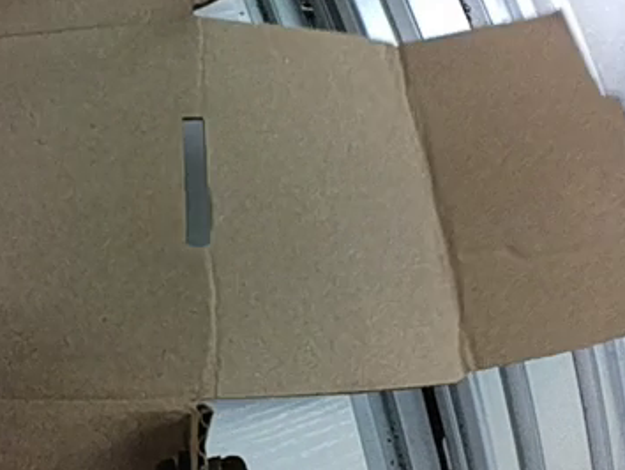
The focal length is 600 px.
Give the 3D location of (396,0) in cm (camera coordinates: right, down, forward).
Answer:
(2.9, -7.3, 18.2)

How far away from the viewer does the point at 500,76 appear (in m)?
0.139

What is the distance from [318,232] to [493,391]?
0.296 feet

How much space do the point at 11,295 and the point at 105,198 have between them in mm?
29

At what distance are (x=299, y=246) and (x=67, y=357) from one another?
0.054 m

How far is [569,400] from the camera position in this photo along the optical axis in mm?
188

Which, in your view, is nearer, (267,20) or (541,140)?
(541,140)

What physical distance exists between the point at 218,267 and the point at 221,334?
14 millimetres

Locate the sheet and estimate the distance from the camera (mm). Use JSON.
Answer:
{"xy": [4, 168], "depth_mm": 121}

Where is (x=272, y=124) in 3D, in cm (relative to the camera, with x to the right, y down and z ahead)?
(-0.9, -2.5, 13.4)

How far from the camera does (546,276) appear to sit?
0.427ft

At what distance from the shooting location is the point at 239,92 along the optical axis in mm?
135

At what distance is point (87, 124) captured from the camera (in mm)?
127

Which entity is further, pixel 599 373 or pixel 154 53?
pixel 599 373

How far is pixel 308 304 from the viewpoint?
0.127 m

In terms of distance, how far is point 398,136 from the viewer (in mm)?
138

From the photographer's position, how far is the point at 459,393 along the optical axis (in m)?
0.180
